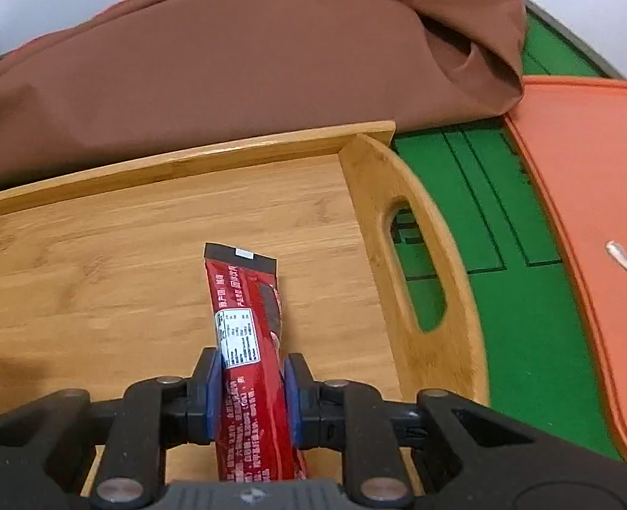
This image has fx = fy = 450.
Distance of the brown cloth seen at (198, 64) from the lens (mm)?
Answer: About 337 millimetres from the camera.
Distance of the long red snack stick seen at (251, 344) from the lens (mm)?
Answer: About 142 millimetres from the camera.
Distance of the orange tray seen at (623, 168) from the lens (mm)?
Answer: About 292 millimetres from the camera.
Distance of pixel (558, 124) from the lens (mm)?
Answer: About 332 millimetres from the camera.
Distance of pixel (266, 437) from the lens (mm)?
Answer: About 117 millimetres from the camera.
